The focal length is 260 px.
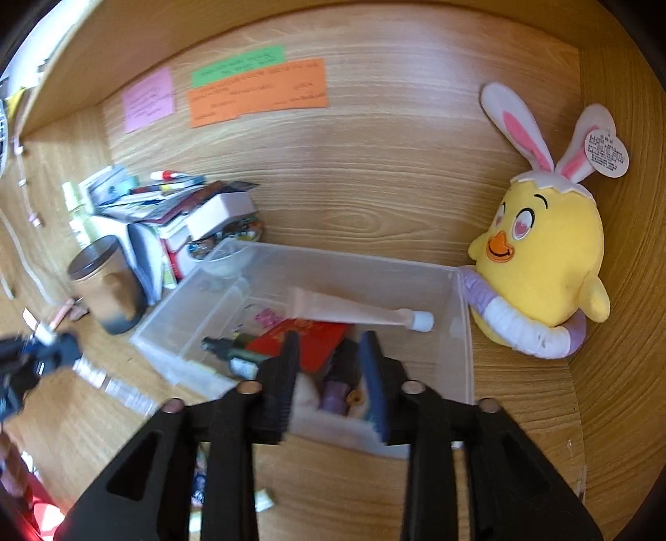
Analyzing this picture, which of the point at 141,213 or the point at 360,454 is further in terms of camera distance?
the point at 141,213

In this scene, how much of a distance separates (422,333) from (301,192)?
0.761 feet

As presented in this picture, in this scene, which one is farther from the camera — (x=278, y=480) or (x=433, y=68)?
(x=433, y=68)

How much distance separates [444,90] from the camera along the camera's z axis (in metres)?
0.204

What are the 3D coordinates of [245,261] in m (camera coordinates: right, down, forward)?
(-0.099, -0.017, 0.296)

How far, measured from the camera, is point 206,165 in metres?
0.337

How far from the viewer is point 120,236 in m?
0.249

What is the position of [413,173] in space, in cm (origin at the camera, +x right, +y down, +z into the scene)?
(10.2, -12.2, 27.6)

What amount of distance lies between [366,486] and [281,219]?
1.108 ft

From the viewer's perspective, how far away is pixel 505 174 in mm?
236

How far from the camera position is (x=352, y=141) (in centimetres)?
27.2

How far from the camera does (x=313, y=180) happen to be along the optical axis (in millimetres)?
316

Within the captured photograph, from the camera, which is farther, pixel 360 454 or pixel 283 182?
pixel 283 182

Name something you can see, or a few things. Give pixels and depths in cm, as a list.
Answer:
- yellow plush chick [541, 250]: 15.1 cm
- red pack [316, 341]: 20.0 cm
- bin [462, 333]: 16.6 cm
- pink tube [354, 312]: 22.8 cm

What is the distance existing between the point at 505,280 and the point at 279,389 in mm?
199

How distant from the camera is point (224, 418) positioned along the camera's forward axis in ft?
0.199

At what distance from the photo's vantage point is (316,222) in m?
0.351

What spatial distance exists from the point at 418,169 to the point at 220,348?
28.7 centimetres
